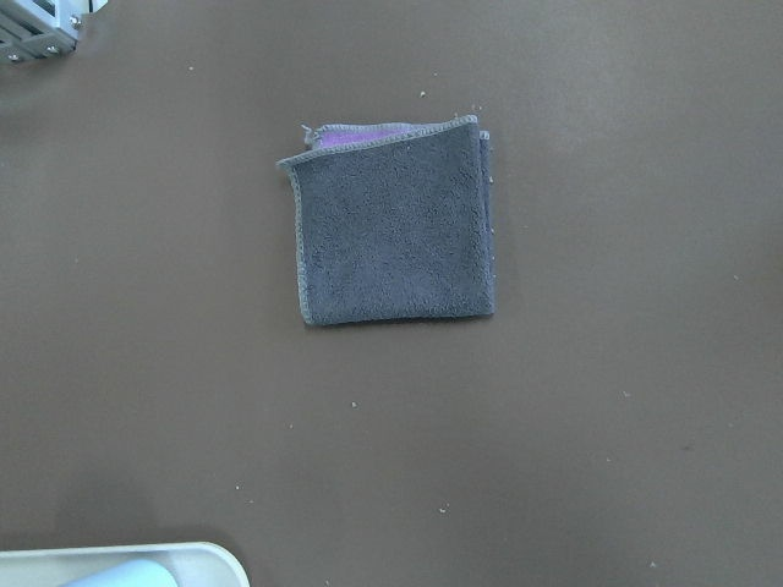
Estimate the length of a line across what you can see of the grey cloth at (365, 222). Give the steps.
Physical span ≈ 12.5 cm
Endpoints: (297, 227), (490, 215)
Span in pixels = √((490 − 297)² + (227 − 215)²) = 193 px
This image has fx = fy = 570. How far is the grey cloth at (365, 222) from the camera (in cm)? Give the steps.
Depth = focal length × physical span / span in pixels = 570 × 12.5 / 193 = 36.9 cm
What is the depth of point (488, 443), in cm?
34.5
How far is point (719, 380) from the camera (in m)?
0.324
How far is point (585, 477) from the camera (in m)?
0.333
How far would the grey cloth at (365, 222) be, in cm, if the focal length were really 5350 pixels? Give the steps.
Depth = focal length × physical span / span in pixels = 5350 × 12.5 / 193 = 346.5 cm
